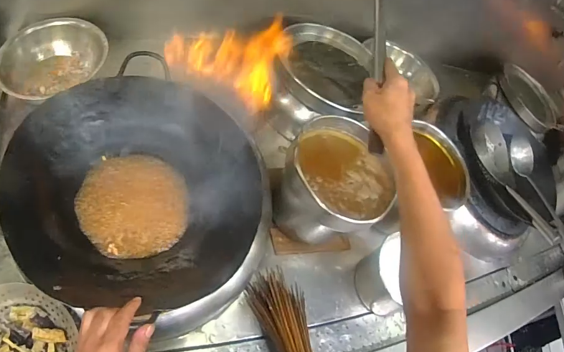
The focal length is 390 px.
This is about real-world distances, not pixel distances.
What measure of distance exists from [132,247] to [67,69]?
540 mm

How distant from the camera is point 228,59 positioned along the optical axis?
0.662 metres

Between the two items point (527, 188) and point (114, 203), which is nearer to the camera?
point (114, 203)

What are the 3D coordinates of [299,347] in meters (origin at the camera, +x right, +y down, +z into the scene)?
(0.040, 0.303, 0.638)

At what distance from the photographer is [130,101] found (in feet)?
2.214

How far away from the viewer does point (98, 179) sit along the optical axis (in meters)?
0.643

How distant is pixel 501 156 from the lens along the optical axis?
1.041 metres

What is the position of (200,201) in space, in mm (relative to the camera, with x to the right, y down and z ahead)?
(-136, 42, 635)

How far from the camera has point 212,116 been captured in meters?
0.678

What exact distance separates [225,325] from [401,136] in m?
0.493

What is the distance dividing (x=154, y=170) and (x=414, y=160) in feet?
1.495

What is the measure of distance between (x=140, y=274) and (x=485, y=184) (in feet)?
2.837

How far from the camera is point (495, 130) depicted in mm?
1082

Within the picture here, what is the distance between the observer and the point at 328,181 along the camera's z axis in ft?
2.392

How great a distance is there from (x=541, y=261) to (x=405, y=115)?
3.317 feet

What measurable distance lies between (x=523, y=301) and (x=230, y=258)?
3.005 feet

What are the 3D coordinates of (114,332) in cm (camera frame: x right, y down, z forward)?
(-19.1, 18.3, 39.0)

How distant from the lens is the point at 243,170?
639 millimetres

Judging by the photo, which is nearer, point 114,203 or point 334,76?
point 114,203

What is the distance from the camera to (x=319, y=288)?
0.795 m
